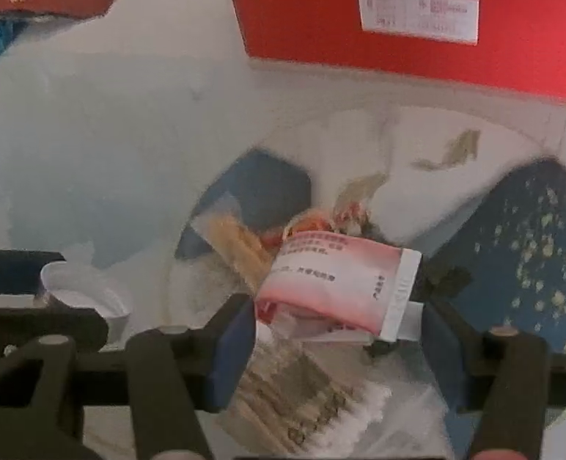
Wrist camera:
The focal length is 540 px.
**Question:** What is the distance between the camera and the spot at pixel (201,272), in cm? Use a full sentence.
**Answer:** The camera is separated from the spot at pixel (201,272) by 30.3 cm.

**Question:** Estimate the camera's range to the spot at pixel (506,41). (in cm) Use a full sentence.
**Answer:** The depth of the spot at pixel (506,41) is 31.1 cm.

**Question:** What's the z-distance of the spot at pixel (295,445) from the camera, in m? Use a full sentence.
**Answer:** From where the picture was taken, the spot at pixel (295,445) is about 0.213 m away.

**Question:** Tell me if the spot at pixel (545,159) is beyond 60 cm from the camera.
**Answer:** no

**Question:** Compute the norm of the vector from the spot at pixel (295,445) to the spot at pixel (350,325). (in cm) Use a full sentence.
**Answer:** A straight line from the spot at pixel (295,445) to the spot at pixel (350,325) would be 10.1 cm long.

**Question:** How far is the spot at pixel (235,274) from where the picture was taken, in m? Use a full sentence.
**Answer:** From the lens, the spot at pixel (235,274) is about 0.298 m away.

